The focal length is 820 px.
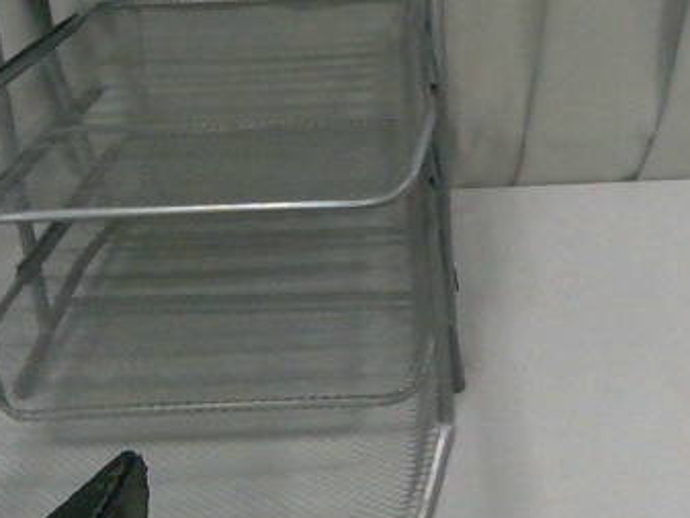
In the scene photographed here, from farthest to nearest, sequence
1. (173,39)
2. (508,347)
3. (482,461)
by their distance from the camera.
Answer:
(173,39)
(508,347)
(482,461)

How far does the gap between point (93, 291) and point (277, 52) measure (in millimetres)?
249

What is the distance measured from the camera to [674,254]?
2.195 ft

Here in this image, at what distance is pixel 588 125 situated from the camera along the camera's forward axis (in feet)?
2.442

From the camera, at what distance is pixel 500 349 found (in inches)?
22.43

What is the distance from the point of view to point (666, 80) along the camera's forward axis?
0.715 metres

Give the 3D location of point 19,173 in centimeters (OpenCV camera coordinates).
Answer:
(-19.3, -5.1, 49.3)

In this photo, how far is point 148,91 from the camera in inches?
27.30

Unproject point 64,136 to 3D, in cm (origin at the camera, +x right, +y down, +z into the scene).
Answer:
(-19.0, -8.4, 56.5)

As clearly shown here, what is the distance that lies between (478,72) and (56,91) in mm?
351

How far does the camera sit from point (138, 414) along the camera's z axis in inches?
20.20

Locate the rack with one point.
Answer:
(209,181)

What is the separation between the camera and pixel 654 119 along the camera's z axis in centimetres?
73.8

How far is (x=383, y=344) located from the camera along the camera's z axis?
57.0 cm

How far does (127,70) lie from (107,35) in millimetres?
33

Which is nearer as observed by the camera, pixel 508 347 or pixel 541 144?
pixel 508 347

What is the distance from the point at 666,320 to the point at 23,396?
0.449m

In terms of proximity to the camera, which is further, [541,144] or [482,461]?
[541,144]
